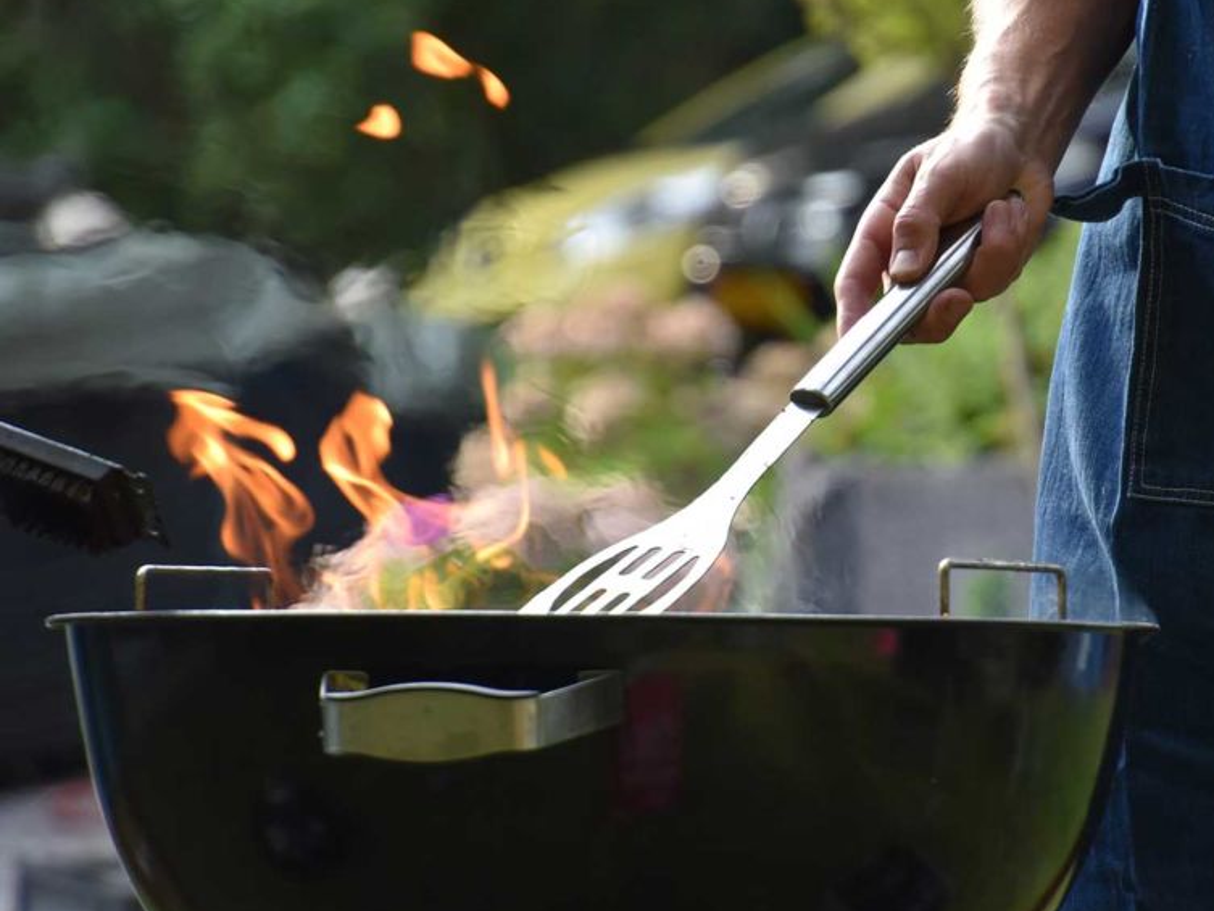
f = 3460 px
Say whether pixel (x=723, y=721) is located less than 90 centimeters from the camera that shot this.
No
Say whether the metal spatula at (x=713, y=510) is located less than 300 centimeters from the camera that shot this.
Yes
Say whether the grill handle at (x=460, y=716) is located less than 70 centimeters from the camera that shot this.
No
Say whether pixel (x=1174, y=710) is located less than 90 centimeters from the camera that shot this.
No
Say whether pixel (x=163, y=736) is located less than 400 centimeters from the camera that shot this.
Yes
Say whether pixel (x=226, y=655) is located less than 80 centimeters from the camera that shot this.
No
